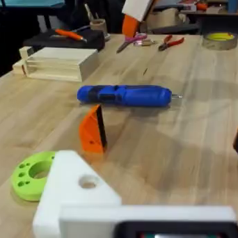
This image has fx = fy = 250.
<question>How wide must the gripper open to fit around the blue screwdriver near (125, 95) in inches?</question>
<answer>1.7</answer>
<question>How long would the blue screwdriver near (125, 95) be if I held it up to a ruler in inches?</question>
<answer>8.1</answer>
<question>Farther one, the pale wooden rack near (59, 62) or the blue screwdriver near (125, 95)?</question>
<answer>pale wooden rack</answer>
